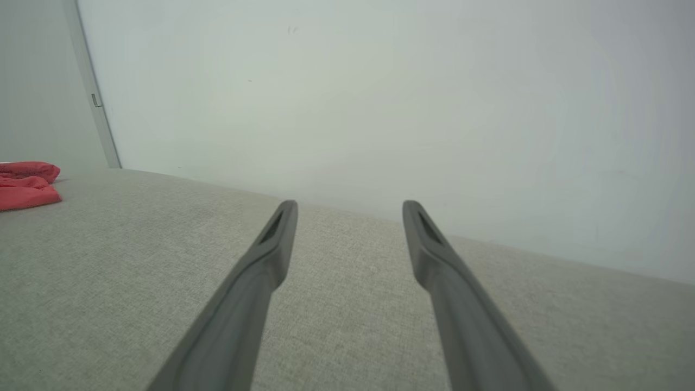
More than 0.3 m between the camera and the spot at (x=267, y=96)?

Yes.

From the camera, how far is the spot at (x=90, y=326), in m?

0.17

Please tell me the depth of the spot at (x=179, y=314) as seen from the camera. Measure in m.

0.18

How far back from the lens is the spot at (x=152, y=357), in m?

0.15

Between the spot at (x=545, y=299) and the spot at (x=86, y=321), what's closest to the camera?

spot at (x=86, y=321)

In this picture, how far from the camera is the spot at (x=286, y=251), in m?

0.09

Measure the straight-line distance from the spot at (x=179, y=314) to the spot at (x=286, y=251). Measure in m.

0.15

